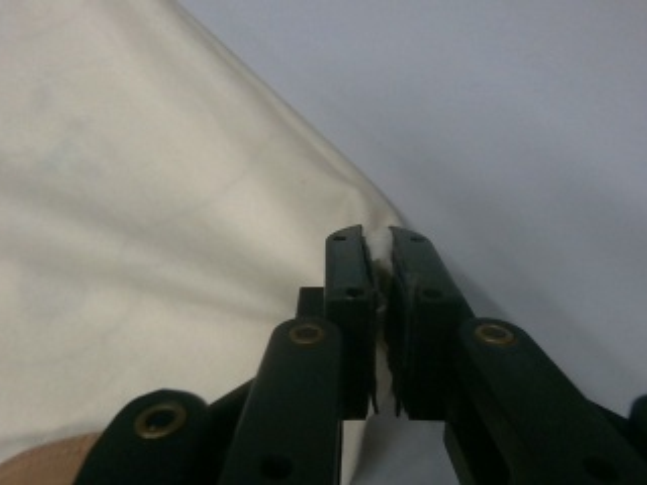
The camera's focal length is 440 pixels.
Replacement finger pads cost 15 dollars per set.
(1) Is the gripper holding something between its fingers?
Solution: Yes, the gripper is pinching a piece of cloth.
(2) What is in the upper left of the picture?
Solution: It is a piece of cream-coloured fabric.
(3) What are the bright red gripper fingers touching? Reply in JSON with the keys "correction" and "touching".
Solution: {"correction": "The gripper fingers are black, not bright red.", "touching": "cream fabric"}
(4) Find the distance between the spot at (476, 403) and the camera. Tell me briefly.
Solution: Around 6.4 centimetres.
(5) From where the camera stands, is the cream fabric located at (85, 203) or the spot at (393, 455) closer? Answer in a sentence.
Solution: The spot at (393, 455) is in front.
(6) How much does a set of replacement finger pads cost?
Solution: A set of replacement finger pads costs 15 dollars.
